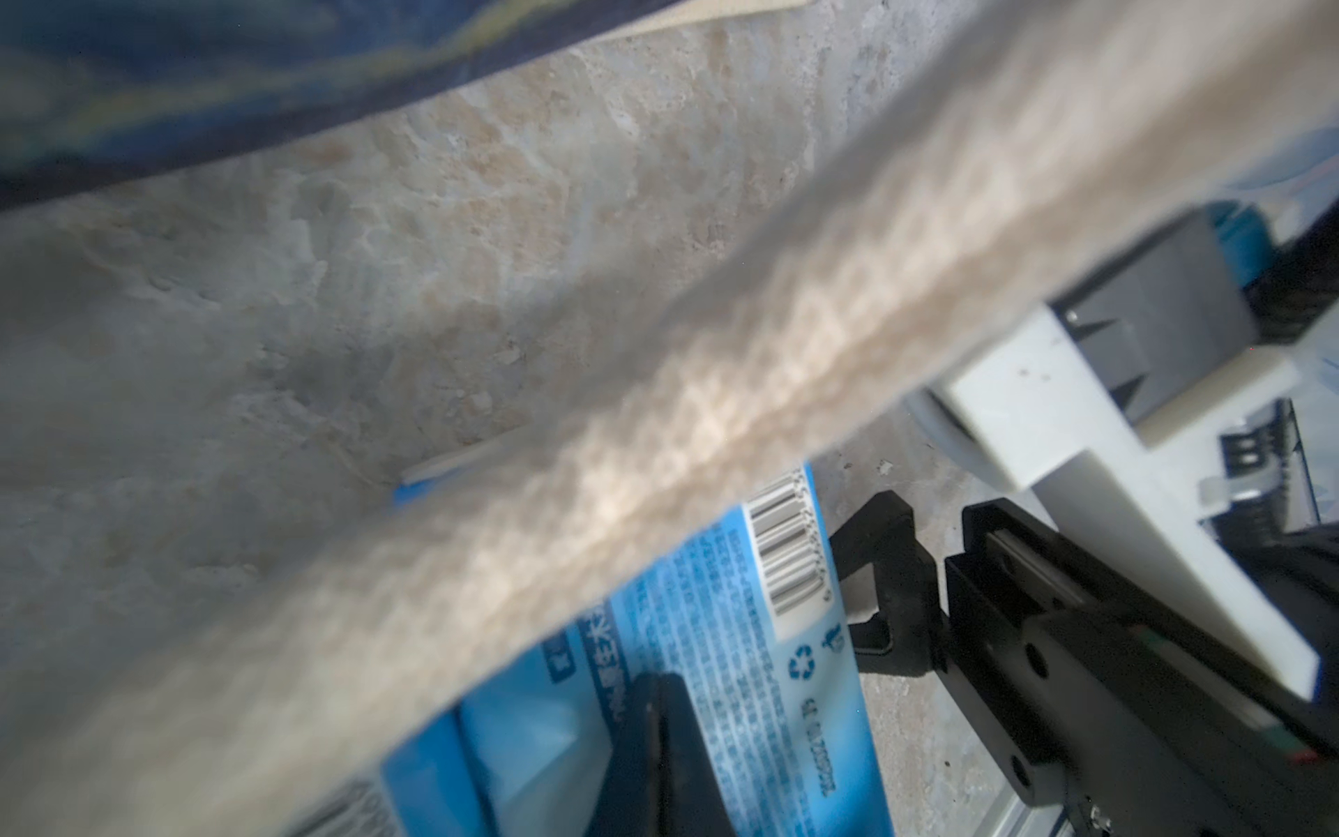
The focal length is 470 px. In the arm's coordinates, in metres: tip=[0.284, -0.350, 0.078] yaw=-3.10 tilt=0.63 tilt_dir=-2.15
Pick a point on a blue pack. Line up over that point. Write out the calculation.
Blue pack: pixel (732, 617)
Where the gripper would land: (584, 597)
Error right in the image ≈ 0.016 m
Error up in the image ≈ 0.012 m (measured parallel to the ground, though from here the point appears below the landing spot)
Image right, in the arm's axes = (cos(yaw), sin(yaw)) = (cos(-3.10), sin(-3.10)) = (-0.999, -0.042)
Image up, in the arm's axes = (-sin(yaw), cos(yaw)) = (0.042, -0.999)
Move = error right × image right + error up × image up = 0.016 × (-0.999, -0.042) + 0.012 × (0.042, -0.999) = (-0.015, -0.013) m
New position = tip + move = (0.284, -0.350) + (-0.015, -0.013) = (0.269, -0.363) m
Distance to move = √((-0.015)² + (-0.013)²) = 0.01985 m
Already lined up (within 0.02 m)? 0.01985 < 0.02, so yes
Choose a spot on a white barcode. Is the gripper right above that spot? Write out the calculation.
White barcode: pixel (788, 553)
Where the gripper would land: (584, 597)
Error right in the image ≈ 0.030 m
Error up in the image ≈ 0.024 m
Image right, in the arm's axes = (cos(yaw), sin(yaw)) = (cos(-3.10), sin(-3.10)) = (-0.999, -0.042)
Image up, in the arm's axes = (-sin(yaw), cos(yaw)) = (0.042, -0.999)
Move = error right × image right + error up × image up = 0.030 × (-0.999, -0.042) + 0.024 × (0.042, -0.999) = (-0.029, -0.025) m
New position = tip + move = (0.284, -0.350) + (-0.029, -0.025) = (0.255, -0.375) m
Distance to move = √((-0.029)² + (-0.025)²) = 0.038 m
Lined up (within 0.02 m)? 0.038 ≥ 0.02, so no
